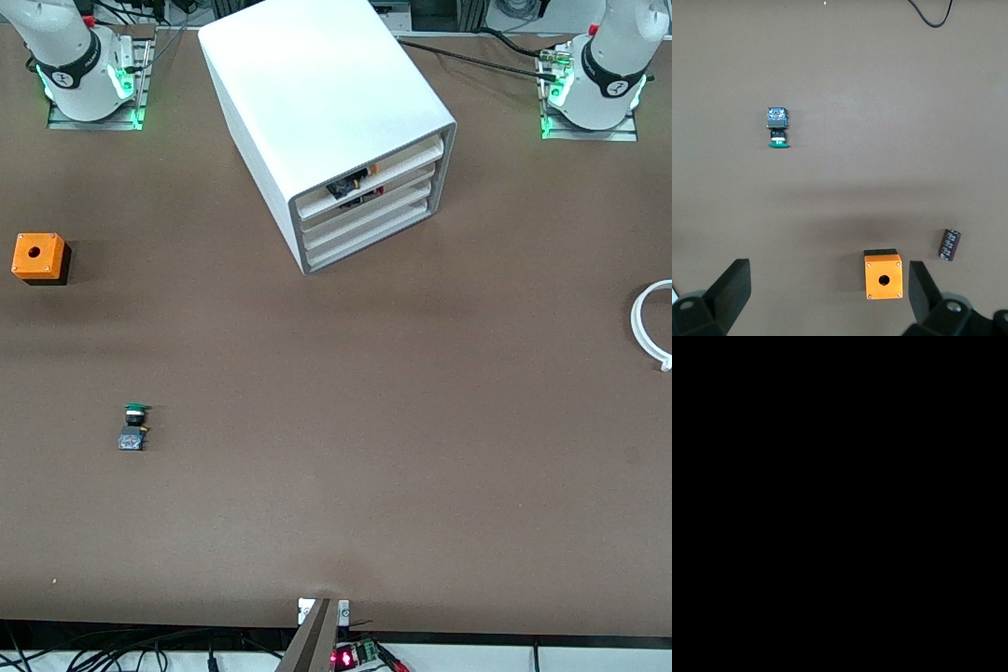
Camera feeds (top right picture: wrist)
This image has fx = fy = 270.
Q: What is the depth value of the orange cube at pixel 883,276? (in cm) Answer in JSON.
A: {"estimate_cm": 54.3}
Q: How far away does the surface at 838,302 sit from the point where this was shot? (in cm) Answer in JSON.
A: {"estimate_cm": 60.2}
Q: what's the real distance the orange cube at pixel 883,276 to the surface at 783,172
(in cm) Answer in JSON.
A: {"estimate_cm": 29.8}
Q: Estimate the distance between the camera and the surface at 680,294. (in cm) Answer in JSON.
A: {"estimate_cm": 61.2}
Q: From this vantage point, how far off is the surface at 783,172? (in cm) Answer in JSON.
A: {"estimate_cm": 58.1}
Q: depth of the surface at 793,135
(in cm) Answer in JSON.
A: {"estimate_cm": 57.3}
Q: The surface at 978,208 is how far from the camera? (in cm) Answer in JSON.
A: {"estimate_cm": 57.2}
